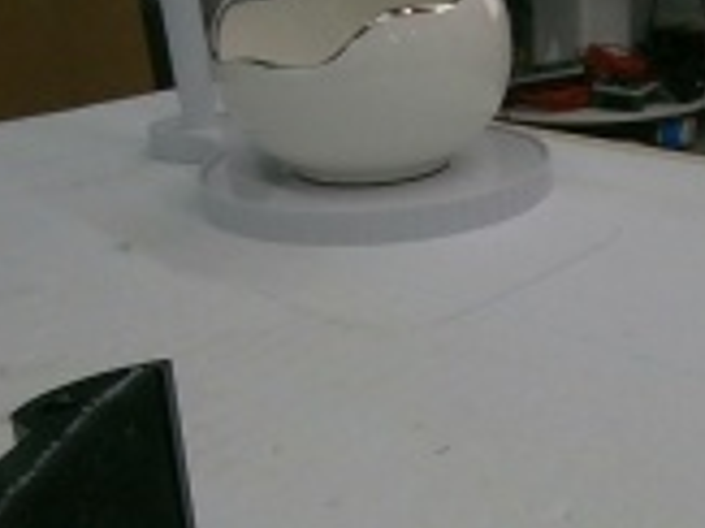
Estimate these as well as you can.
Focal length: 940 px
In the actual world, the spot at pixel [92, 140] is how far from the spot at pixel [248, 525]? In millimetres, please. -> Around 435mm, point to point.
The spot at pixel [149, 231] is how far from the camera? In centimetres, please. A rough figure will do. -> About 44cm.
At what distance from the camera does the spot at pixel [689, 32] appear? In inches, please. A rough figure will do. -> Estimated at 123in.
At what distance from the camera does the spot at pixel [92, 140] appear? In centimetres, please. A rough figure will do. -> The camera is 62cm from the spot at pixel [92, 140].
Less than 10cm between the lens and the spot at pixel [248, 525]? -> Nope
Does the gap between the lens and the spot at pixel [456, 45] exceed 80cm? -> Nope
